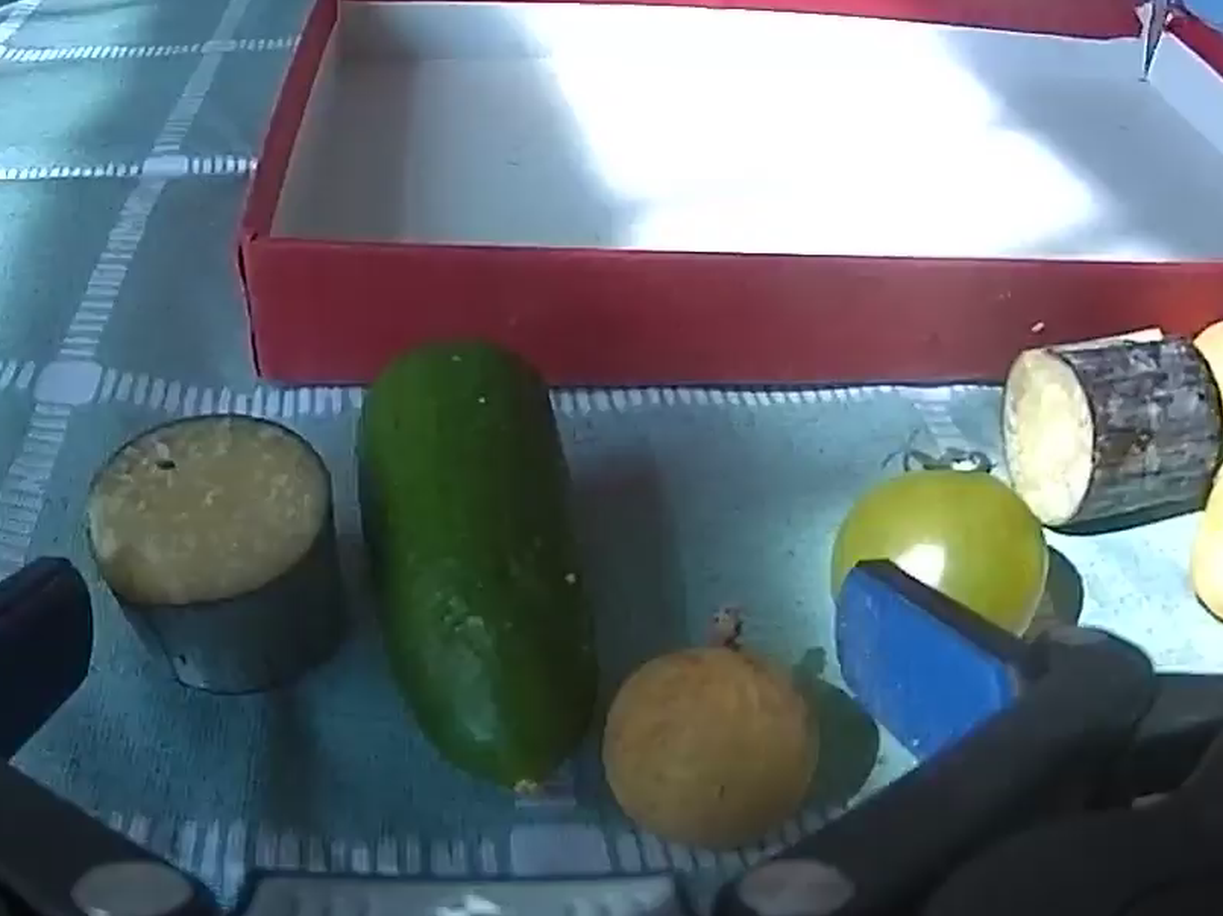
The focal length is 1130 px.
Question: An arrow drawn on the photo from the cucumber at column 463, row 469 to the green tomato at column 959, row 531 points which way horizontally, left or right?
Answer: right

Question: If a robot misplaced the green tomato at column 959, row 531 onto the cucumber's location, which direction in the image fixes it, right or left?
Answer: right

